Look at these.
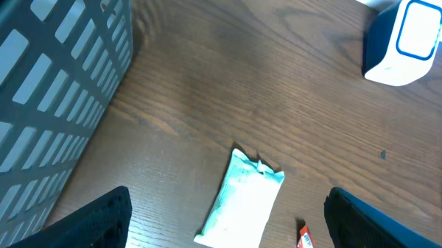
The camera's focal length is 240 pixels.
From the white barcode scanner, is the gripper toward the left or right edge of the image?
Left.
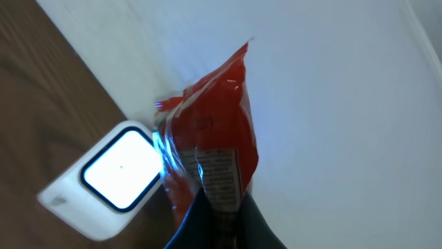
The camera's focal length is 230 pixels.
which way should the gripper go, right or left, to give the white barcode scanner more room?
Right.
